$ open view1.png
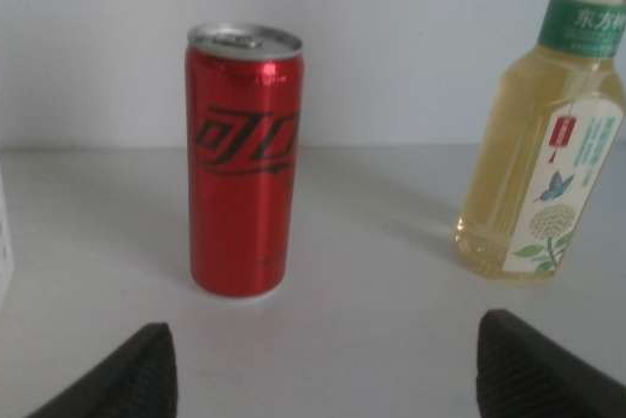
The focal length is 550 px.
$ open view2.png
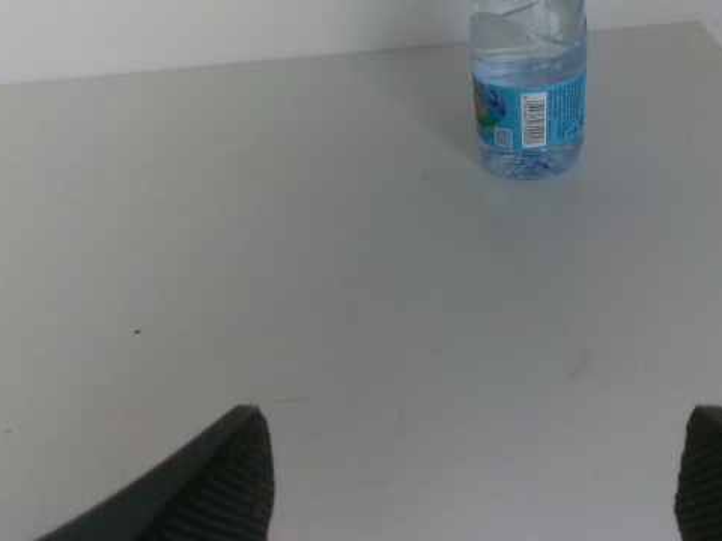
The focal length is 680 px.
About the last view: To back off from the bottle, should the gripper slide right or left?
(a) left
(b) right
a
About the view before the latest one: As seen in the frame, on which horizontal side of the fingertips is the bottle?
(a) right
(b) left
a
